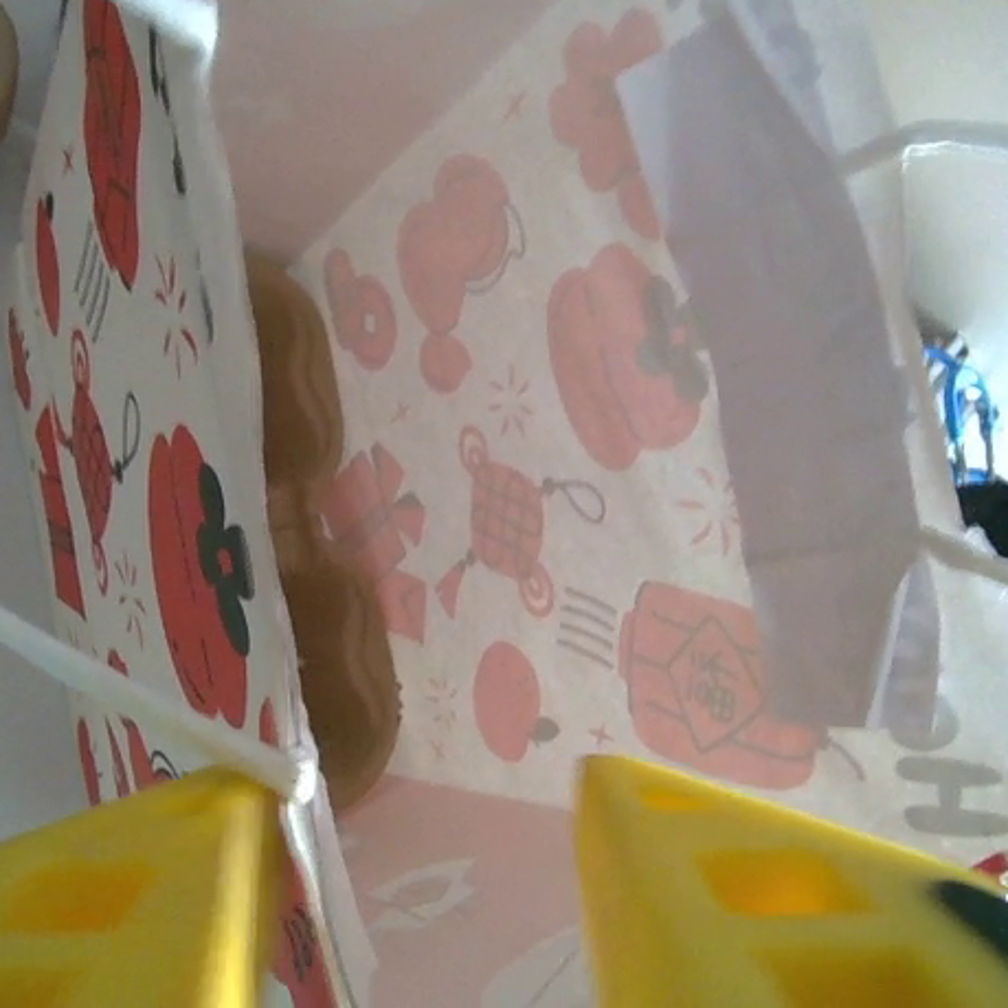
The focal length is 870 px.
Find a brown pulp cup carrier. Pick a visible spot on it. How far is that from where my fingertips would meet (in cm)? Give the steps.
Where the fingertips would meet: at (426, 801), depth: about 9.4 cm
Brown pulp cup carrier: at (339, 629), depth: about 33.0 cm
Ahead = object depth - fingertip depth = 33.0 - 9.4 = 23.6 cm
Right of the fingertips: about -2.9 cm
Down from the fingertips: about 2.2 cm
Total distance = sqrt(ahead^2 + right^2 + down^2) = sqrt(23.6^2 + (-2.9)^2 + 2.2^2) = 23.9 cm
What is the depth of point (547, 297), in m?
0.235
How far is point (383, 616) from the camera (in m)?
0.329
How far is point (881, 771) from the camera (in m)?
0.172
